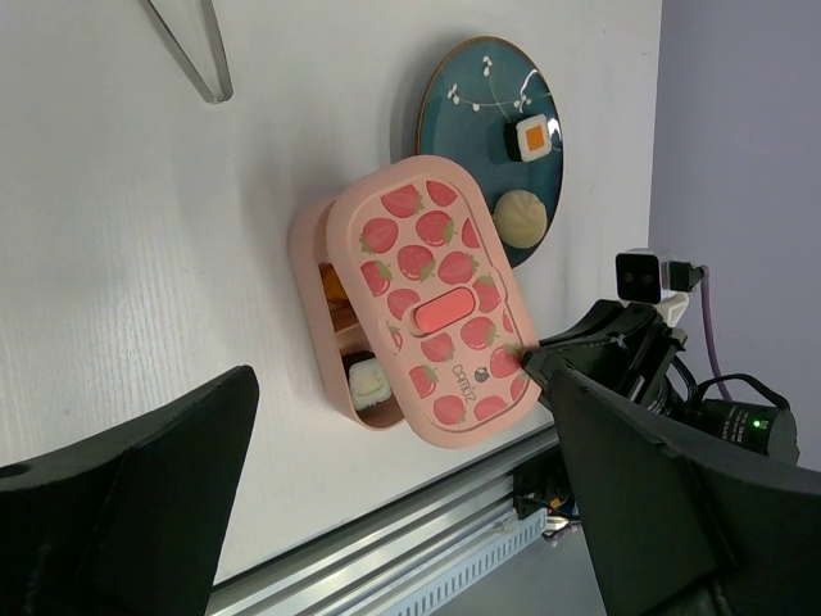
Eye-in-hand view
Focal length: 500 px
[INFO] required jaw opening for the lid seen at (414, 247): 10 centimetres
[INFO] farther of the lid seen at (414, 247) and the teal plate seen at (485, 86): the teal plate
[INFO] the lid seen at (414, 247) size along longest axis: 18 centimetres
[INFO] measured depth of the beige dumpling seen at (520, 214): 49 centimetres
